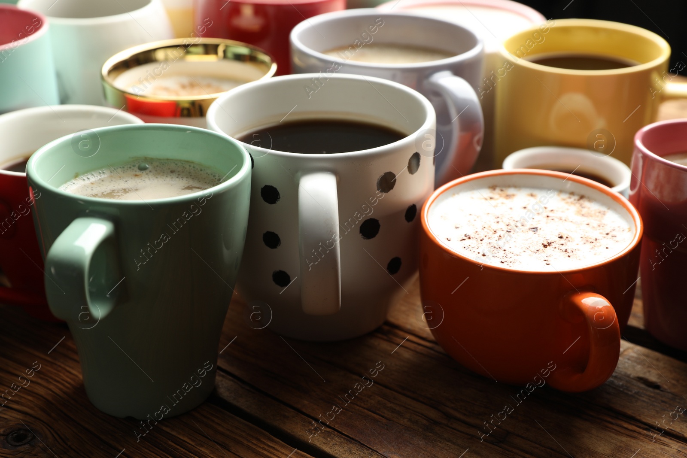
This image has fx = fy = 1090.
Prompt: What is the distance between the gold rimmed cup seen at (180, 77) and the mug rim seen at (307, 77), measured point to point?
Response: 107 millimeters

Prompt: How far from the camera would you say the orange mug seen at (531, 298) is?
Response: 432 millimeters

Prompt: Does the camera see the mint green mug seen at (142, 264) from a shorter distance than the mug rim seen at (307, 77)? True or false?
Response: true

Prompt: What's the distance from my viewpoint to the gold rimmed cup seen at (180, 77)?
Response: 585 millimeters

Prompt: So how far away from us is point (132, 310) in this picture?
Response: 422 millimeters

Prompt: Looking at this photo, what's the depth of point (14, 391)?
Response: 465 millimeters

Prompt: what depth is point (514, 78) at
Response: 569 millimeters

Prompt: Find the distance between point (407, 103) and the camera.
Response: 492 millimeters

